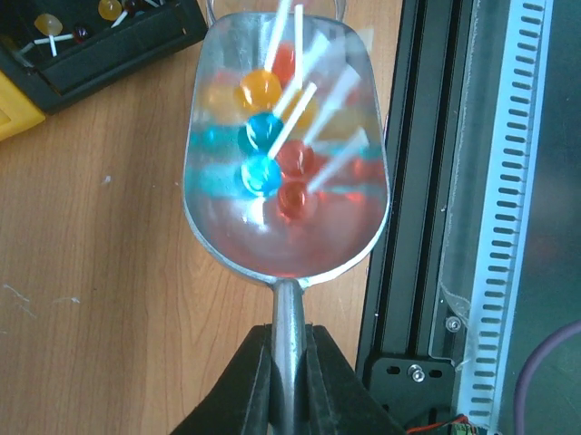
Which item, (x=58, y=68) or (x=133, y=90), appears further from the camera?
(x=133, y=90)

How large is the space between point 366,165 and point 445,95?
0.222 m

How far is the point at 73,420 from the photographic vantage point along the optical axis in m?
0.255

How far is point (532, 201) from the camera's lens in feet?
0.966

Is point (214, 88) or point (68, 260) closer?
point (214, 88)

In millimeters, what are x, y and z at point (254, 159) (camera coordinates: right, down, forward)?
(-10, -20, 115)

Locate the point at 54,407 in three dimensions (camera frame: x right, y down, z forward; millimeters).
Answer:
(-168, 136, 254)

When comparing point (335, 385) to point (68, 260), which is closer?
point (335, 385)

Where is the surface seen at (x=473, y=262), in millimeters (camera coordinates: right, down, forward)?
(152, 35, 288)

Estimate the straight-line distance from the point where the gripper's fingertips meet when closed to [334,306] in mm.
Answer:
186

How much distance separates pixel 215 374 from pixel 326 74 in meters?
0.230

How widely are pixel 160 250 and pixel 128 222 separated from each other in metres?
0.031

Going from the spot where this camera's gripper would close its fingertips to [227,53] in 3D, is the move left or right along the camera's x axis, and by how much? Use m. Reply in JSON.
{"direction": "left", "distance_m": 0.022}

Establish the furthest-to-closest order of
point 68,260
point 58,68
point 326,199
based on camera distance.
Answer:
1. point 68,260
2. point 58,68
3. point 326,199

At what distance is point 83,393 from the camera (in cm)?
25.6

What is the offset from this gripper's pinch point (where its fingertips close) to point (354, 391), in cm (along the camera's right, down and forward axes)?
(1.1, -0.5, -3.5)

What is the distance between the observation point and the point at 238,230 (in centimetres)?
10.6

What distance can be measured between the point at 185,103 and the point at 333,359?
240 mm

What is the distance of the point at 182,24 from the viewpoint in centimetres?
22.9

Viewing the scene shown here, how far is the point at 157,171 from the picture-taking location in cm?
26.2

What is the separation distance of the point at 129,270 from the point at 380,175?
0.709 ft

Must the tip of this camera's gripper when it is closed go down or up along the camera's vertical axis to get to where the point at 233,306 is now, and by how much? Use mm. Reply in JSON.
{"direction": "down", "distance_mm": 31}

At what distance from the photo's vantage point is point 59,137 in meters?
0.255

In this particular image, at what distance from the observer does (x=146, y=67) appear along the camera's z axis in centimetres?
26.1

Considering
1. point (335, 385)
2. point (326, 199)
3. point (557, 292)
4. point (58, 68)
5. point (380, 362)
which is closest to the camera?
point (335, 385)

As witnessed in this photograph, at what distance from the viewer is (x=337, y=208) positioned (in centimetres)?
10.9

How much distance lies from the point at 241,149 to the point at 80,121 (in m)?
0.202
